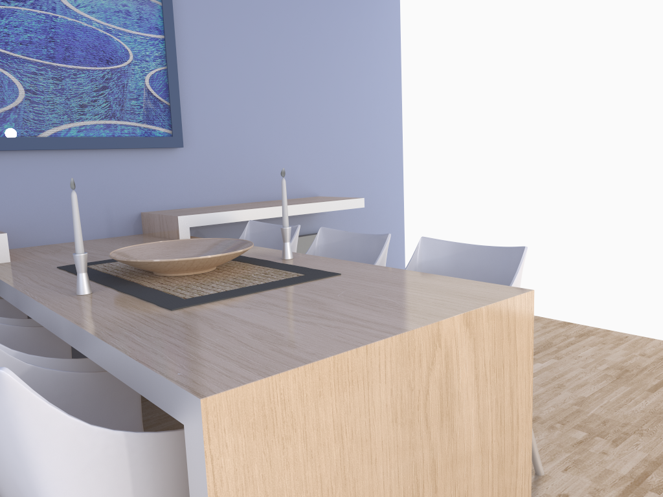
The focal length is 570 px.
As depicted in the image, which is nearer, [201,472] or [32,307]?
[201,472]

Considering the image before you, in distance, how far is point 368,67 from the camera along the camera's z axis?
4.25 metres

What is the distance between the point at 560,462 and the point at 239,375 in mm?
1502

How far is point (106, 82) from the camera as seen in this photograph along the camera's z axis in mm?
2971

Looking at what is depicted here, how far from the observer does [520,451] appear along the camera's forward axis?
1588 mm

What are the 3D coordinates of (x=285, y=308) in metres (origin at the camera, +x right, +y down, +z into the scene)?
(-0.12, 0.15, 1.46)

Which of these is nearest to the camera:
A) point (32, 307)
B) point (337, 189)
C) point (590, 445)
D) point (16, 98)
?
point (32, 307)

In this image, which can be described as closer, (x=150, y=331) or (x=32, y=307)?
(x=150, y=331)

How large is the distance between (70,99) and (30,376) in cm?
197

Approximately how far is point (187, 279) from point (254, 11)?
2.32m

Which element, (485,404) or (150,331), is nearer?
(150,331)

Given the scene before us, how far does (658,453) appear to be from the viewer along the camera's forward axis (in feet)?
6.76

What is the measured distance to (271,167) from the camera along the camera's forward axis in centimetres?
377

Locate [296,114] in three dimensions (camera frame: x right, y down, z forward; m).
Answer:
(-0.24, -0.90, 3.86)

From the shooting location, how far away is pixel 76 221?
5.54 feet

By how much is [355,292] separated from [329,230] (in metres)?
1.00

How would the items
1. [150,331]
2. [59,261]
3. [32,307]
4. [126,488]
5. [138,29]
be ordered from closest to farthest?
[126,488] < [150,331] < [32,307] < [59,261] < [138,29]

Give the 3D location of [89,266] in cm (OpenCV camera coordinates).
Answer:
(-92, 7, 220)

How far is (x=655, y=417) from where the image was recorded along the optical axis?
2.34m

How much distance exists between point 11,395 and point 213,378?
0.31 m

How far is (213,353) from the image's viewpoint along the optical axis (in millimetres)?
1134

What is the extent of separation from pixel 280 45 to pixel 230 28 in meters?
0.37

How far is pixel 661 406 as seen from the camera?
7.99ft
